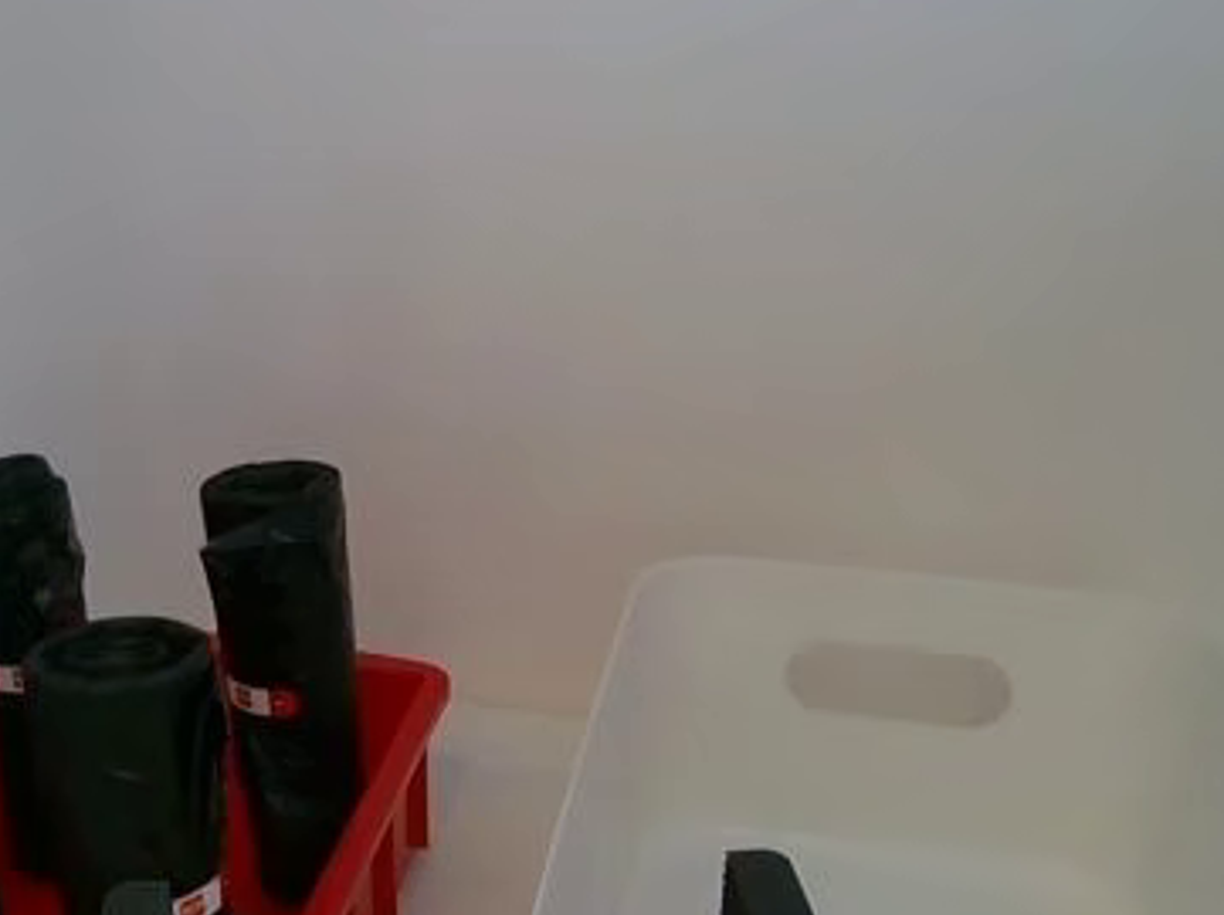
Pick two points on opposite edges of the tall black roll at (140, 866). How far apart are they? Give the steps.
Real size ≈ 4.1 cm
Opposite edges: (62, 879), (223, 853)
Size in pixels = √((223 - 62)² + (879 - 853)²) = 163 px
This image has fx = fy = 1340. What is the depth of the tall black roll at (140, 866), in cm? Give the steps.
Distance = focal length × real size / size in pixels = 1340 × 4.1 / 163 = 33.7 cm
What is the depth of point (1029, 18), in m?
0.456
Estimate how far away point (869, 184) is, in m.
0.492
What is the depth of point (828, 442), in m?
0.533
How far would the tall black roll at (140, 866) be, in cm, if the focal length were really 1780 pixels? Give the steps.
Distance = focal length × real size / size in pixels = 1780 × 4.1 / 163 = 44.8 cm
